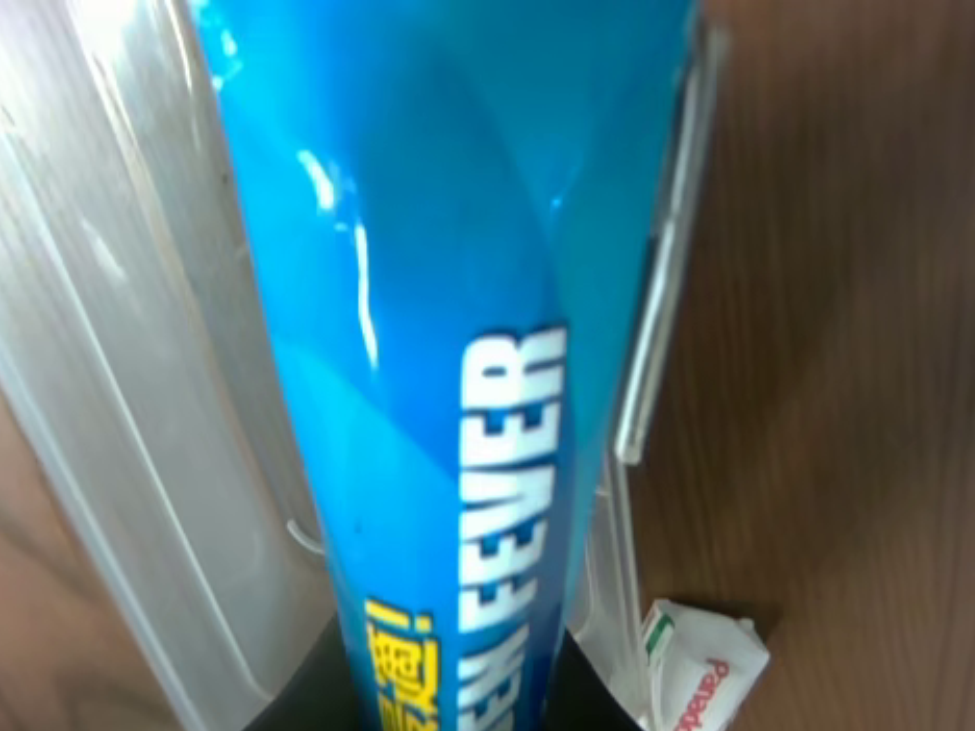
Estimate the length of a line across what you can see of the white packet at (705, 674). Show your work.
Actual size ≈ 4.8 cm
Edges: (651, 674), (757, 674)
Apparent size = 757 − 651 = 106 px
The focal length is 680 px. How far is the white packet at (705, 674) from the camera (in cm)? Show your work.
Depth = focal length × actual size ÷ apparent size = 680 × 4.8 ÷ 106 = 30.8 cm
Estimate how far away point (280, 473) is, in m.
0.275
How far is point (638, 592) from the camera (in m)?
0.317
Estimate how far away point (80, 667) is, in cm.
30.6
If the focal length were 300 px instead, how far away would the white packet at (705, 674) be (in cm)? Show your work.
Depth = focal length × actual size ÷ apparent size = 300 × 4.8 ÷ 106 = 13.6 cm
